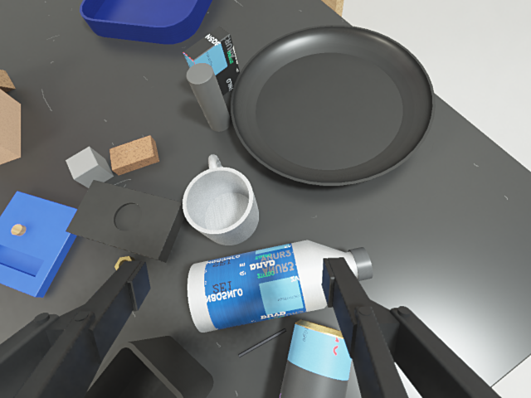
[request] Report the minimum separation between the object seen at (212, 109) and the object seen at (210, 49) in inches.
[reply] 0.8
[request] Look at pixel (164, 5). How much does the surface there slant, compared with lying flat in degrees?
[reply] 0
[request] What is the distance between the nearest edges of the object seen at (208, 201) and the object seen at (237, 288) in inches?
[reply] 0.7
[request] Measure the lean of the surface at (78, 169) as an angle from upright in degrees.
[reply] 89
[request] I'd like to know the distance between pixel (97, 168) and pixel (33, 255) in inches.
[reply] 4.9
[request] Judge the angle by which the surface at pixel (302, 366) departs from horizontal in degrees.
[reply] 31
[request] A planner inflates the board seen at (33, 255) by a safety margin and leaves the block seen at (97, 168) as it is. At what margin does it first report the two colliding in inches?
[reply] 1.2
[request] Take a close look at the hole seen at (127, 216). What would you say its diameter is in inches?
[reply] 1.4
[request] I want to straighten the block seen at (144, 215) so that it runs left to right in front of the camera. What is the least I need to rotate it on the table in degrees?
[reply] 17
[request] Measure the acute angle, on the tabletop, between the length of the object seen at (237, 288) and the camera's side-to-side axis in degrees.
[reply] 11
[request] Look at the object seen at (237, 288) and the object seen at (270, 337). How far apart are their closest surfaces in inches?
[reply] 0.8
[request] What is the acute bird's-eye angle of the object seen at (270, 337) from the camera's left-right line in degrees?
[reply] 27
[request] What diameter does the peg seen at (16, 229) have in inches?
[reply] 0.5
